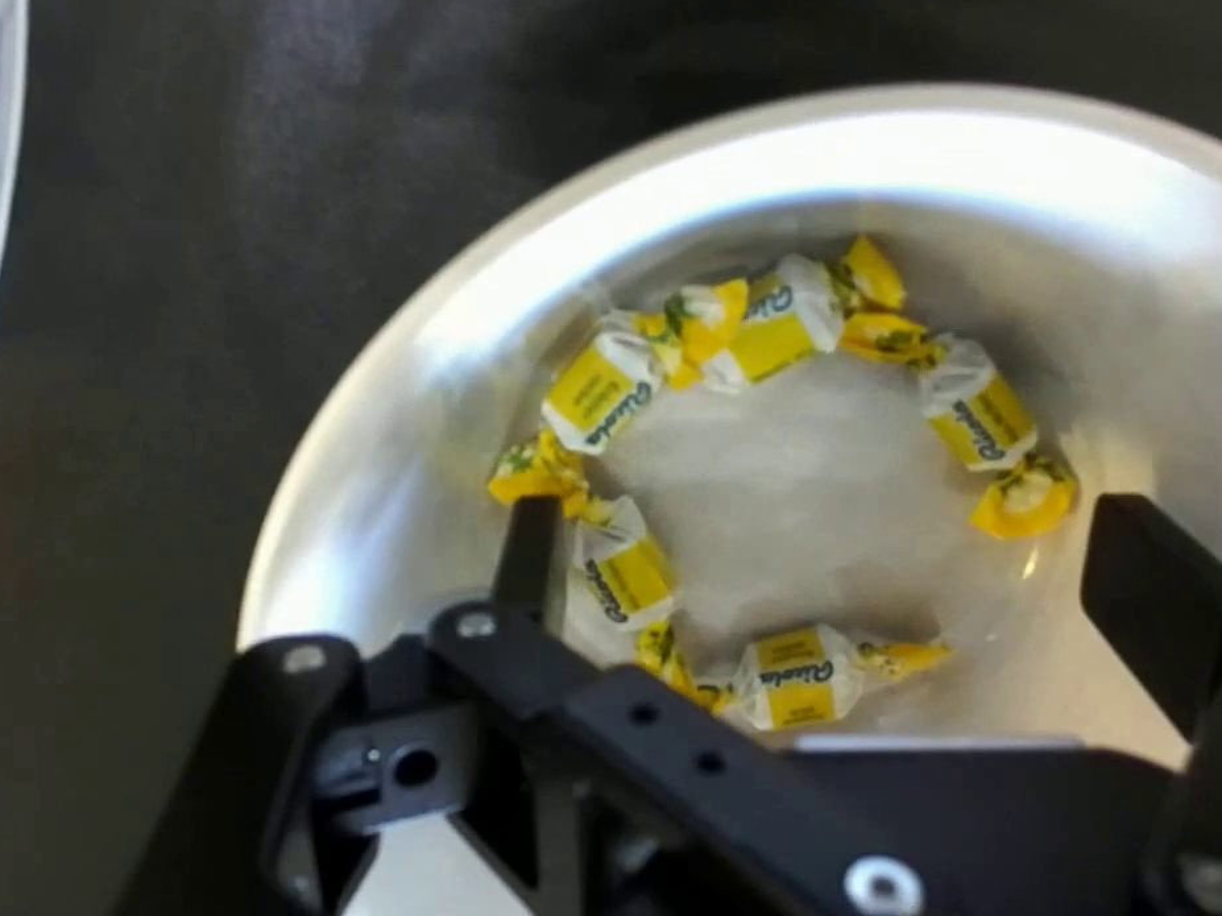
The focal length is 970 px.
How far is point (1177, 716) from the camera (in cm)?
13.4
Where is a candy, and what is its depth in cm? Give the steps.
Pixel: (807, 674)
Edge pixels: (734, 688), (949, 652)
Span in the image = √((949 − 734)² + (688 − 652)²) = 218 px
Physical span ≈ 4.4 cm
Distance = focal length × physical span ÷ span in the image = 970 × 4.4 ÷ 218 = 19.6 cm
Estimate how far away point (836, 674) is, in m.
0.192
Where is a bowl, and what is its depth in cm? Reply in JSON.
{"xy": [1105, 255], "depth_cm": 14.2}
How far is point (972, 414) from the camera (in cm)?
17.0
